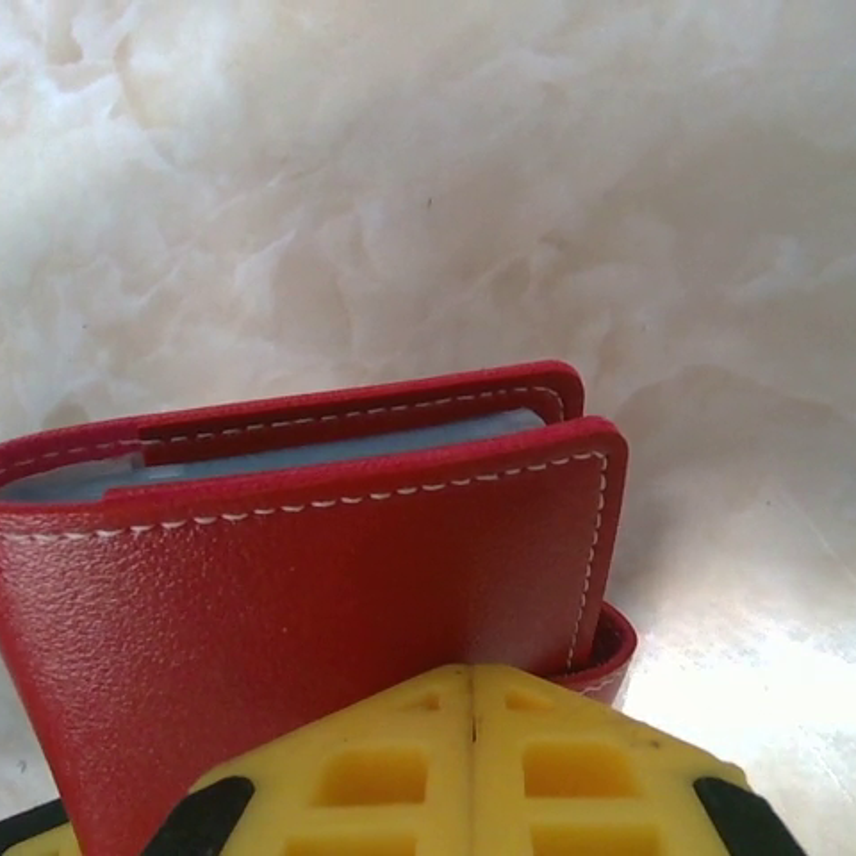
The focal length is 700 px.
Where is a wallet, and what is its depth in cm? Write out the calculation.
Location: (200, 580)
Edge pixels: (7, 667), (624, 471)
Size in the image = √((624 − 7)² + (667 − 471)²) = 647 px
Real size ≈ 7.5 cm
Distance = focal length × real size ÷ size in the image = 700 × 7.5 ÷ 647 = 8.1 cm
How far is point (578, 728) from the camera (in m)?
0.072
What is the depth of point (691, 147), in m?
0.114
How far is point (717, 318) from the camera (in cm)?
11.7
